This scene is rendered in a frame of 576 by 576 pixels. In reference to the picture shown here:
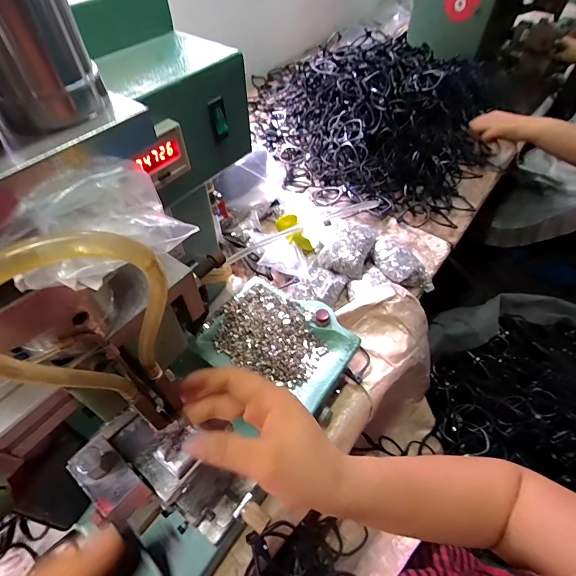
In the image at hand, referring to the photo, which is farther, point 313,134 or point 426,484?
point 313,134

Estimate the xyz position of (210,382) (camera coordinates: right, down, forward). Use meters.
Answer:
(-0.059, 0.072, 0.267)

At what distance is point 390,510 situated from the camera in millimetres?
282

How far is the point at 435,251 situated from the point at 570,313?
0.44m

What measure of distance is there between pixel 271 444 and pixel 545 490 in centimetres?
25.8

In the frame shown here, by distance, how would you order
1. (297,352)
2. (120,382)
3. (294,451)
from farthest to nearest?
(297,352), (294,451), (120,382)

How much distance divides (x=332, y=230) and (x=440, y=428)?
427 millimetres

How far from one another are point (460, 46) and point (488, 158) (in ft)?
1.42

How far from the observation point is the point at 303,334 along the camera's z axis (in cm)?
48.3

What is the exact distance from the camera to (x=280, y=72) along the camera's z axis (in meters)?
1.16

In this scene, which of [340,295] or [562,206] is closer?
[340,295]

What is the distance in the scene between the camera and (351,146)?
0.76m

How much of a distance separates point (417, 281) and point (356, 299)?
0.11 metres

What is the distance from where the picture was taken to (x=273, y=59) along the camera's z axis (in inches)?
50.80

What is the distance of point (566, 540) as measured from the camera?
26.1 centimetres

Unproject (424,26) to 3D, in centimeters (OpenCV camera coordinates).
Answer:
(41.0, -78.7, 105.1)

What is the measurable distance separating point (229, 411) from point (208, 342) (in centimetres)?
21.5

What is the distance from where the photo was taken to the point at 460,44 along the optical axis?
40.89 inches

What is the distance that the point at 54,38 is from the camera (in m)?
0.12

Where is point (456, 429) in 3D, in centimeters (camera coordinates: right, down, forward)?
(30.9, 25.8, 65.1)

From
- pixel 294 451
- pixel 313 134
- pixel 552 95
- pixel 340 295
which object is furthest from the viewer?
pixel 552 95

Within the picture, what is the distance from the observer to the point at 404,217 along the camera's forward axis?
2.395 ft
